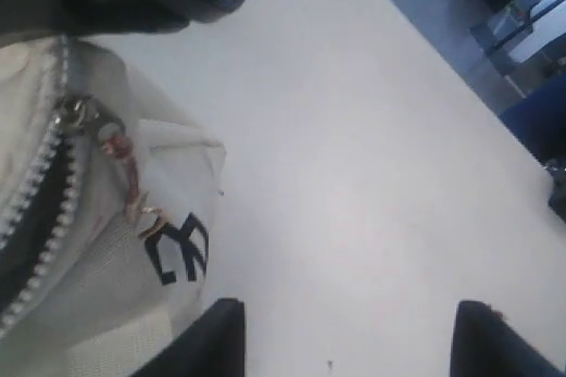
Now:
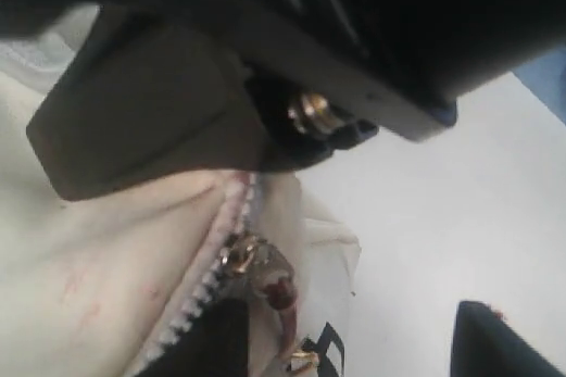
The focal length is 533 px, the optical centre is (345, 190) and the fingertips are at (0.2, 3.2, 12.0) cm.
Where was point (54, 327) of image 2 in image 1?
out of view
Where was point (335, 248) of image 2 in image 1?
[198, 149]
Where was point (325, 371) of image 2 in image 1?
[188, 250]
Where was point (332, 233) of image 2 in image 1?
[195, 136]
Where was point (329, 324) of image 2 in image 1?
[193, 214]
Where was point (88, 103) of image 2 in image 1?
out of view
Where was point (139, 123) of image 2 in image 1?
out of view
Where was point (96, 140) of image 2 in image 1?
out of view
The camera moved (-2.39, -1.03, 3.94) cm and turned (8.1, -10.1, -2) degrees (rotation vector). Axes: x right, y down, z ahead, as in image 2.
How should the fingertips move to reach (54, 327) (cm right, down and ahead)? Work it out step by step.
In image 1: out of view, so can't triangulate
Depth by eye ~ 11.6 cm
Right of the camera = (x - centre x) * depth / focal length = (54 - 345) * 11.6 / 533 = -6.3 cm
Down from the camera = (y - centre y) * depth / focal length = (327 - 190) * 11.6 / 533 = 3.0 cm
Offset = (right, down, depth) - fingertips = (-6.3, 3.0, 11.6) - (0.2, 3.2, 12.0) = (-6.5, -0.2, -0.4) cm
If I closed now, would that point be between the fingertips? no
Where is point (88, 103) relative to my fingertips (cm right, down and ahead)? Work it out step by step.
In image 1: out of view, so can't triangulate
Depth by eye ~ 10.3 cm
Right of the camera = (x - centre x) * depth / focal length = (88 - 345) * 10.3 / 533 = -5.0 cm
Down from the camera = (y - centre y) * depth / focal length = (103 - 190) * 10.3 / 533 = -1.7 cm
Offset = (right, down, depth) - fingertips = (-5.0, -1.7, 10.3) - (0.2, 3.2, 12.0) = (-5.2, -4.9, -1.7) cm
If I closed now, would that point be between the fingertips? no
